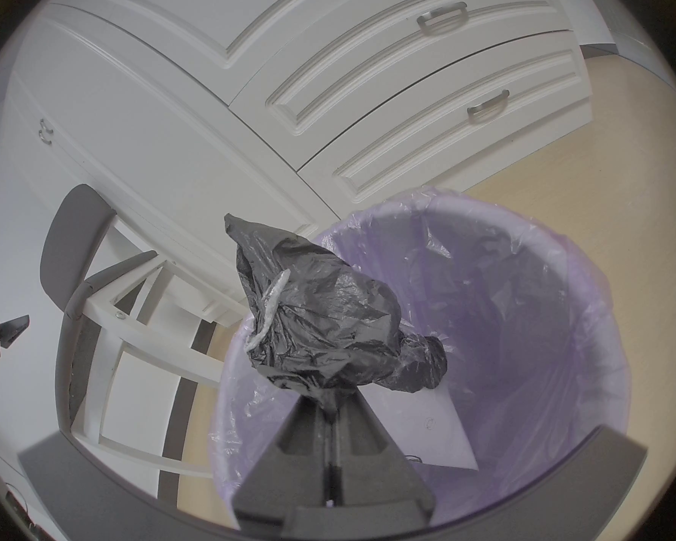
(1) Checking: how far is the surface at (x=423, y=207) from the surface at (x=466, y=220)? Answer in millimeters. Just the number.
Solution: 30
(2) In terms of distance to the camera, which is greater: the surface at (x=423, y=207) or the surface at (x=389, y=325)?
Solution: surface at (x=423, y=207)
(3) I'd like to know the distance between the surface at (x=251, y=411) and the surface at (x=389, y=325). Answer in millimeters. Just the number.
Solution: 135
